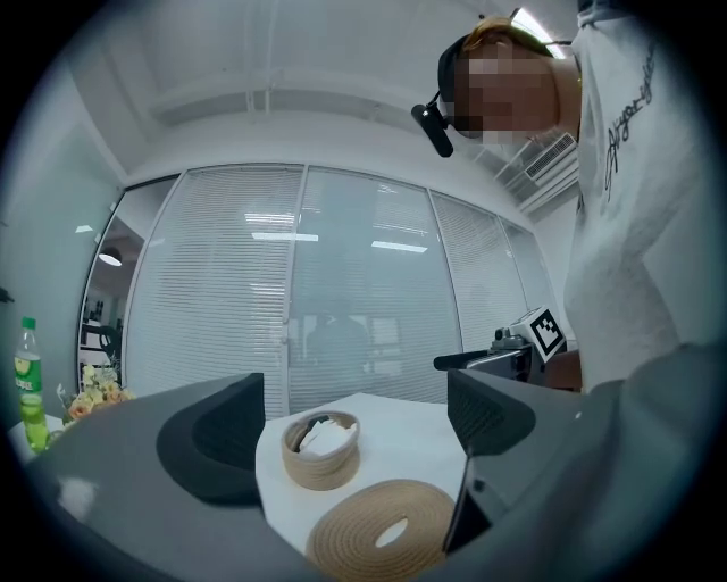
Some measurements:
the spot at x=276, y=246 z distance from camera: 93 centimeters
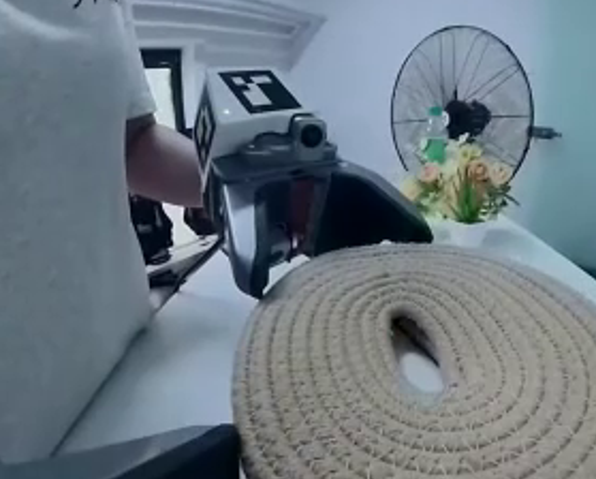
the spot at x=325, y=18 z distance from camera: 276 centimeters
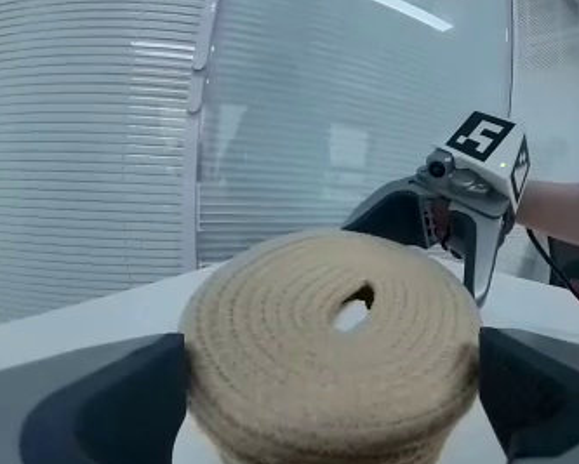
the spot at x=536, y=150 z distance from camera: 84 centimeters
